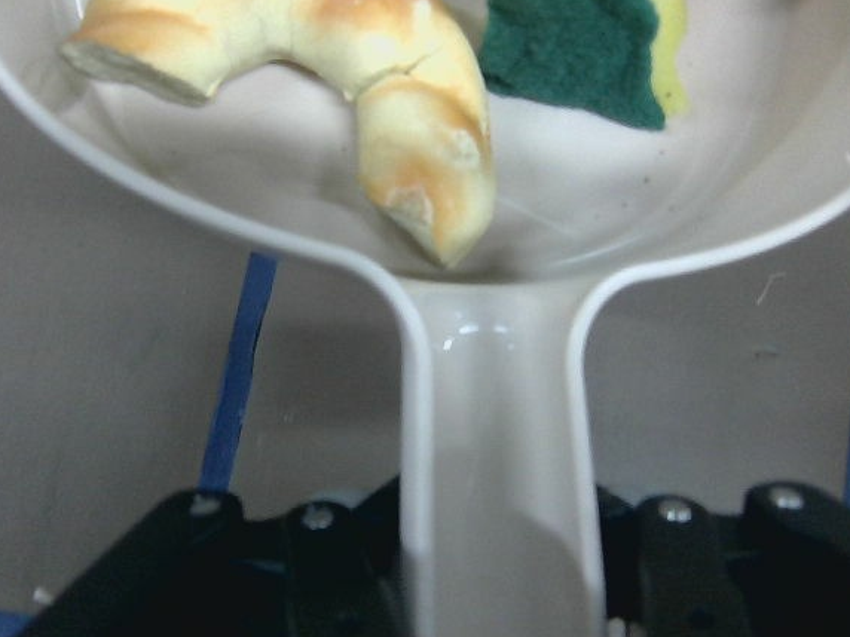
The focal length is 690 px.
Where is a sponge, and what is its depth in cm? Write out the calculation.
Pixel: (583, 34)
Edge pixels: (482, 45), (678, 45)
Size in pixels = 678 - 482 = 196 px
Physical size ~ 5.3 cm
Distance = focal length * physical size / size in pixels = 690 * 5.3 / 196 = 18.7 cm
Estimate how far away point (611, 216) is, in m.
0.186
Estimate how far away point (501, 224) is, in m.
0.185
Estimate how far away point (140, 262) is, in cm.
24.5
